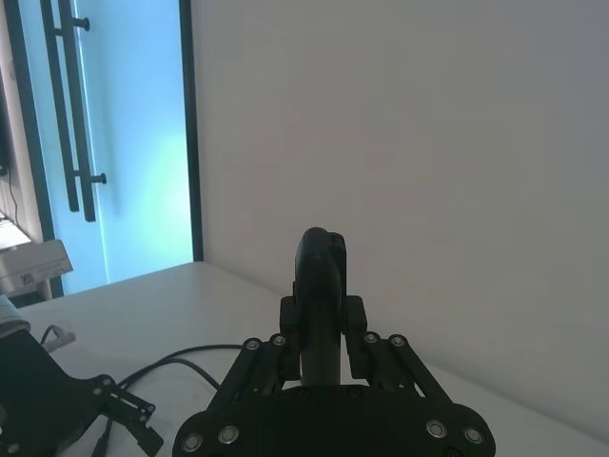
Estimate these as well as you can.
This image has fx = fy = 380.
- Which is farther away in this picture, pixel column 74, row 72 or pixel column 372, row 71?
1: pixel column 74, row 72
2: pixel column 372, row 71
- 1
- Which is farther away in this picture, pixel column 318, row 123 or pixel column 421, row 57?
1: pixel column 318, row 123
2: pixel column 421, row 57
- 1
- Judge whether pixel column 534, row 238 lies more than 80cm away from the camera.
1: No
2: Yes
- 1
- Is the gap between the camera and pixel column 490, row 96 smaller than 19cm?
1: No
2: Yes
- 1
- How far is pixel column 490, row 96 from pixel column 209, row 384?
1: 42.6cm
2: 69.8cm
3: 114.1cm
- 1
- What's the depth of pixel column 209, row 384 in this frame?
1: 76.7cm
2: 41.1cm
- 2
